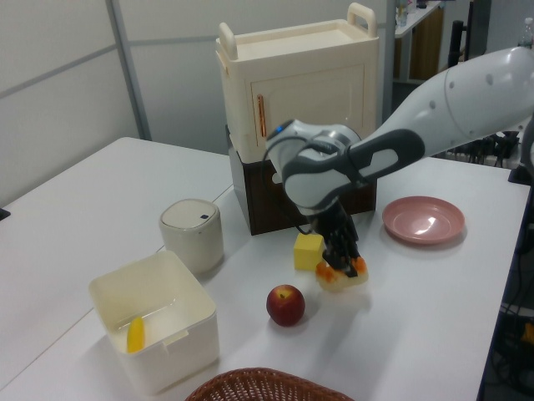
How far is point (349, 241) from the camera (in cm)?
107.3
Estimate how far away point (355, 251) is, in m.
1.09
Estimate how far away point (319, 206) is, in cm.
85.6
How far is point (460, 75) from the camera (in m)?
0.69
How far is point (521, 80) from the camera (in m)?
0.64
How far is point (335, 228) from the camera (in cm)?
100.7
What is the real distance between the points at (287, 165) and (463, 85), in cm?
30.2
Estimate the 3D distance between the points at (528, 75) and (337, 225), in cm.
46.3
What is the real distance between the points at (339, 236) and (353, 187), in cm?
24.8
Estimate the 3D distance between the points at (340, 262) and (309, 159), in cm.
27.1
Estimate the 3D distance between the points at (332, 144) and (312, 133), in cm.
5.7
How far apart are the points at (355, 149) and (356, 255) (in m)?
0.38
